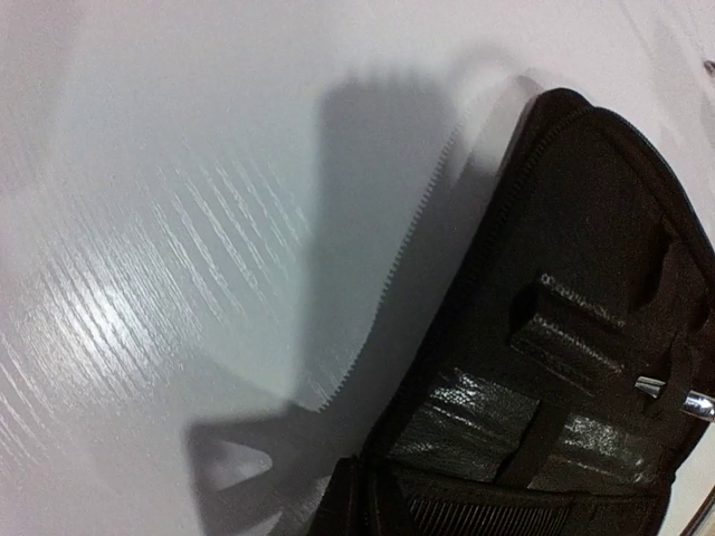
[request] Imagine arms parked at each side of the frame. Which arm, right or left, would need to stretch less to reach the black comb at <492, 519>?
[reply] Right.
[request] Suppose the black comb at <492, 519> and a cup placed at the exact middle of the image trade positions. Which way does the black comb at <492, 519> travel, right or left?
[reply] Left.
